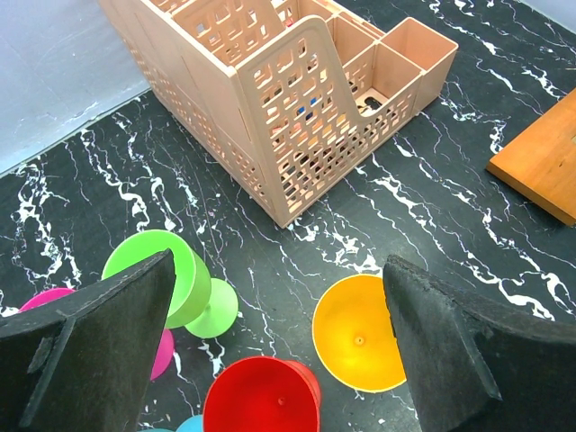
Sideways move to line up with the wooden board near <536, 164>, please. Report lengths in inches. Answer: Right by 12.7in
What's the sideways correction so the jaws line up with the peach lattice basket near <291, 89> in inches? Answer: Right by 0.3in
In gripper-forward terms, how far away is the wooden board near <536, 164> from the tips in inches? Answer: 10.1in
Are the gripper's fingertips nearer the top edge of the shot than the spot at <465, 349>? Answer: Yes
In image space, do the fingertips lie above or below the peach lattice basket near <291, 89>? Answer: Below
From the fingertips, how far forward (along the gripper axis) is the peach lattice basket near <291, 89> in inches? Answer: 7.0in
